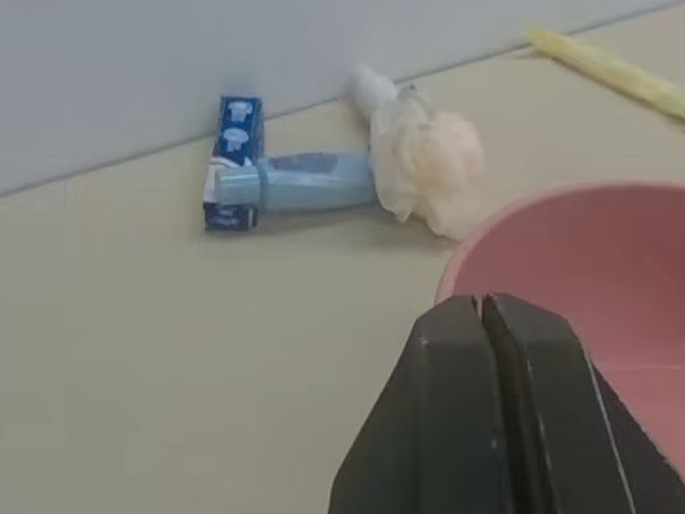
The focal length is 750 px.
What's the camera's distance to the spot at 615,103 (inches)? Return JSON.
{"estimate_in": 22.3}
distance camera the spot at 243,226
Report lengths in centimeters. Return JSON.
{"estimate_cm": 46.1}
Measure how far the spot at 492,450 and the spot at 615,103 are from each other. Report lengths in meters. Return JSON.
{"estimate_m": 0.558}
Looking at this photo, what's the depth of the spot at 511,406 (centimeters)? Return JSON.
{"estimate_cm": 6.6}
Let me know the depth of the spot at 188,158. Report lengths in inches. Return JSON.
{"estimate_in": 21.5}
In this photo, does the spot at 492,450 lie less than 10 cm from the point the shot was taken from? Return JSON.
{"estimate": true}
